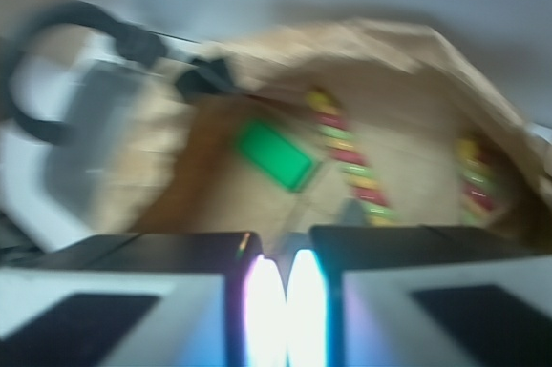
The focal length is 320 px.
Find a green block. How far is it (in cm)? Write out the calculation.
Location: (261, 143)
Edges: (242, 130), (307, 179)
Size in pixels = sqrt((307 - 242)^2 + (179 - 130)^2) = 81 px
Physical size ≈ 6.5 cm
Distance from the camera = focal length * physical size / size in pixels = 320 * 6.5 / 81 = 25.7 cm
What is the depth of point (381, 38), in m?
0.153
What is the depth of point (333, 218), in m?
0.232
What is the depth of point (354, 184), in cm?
22.1
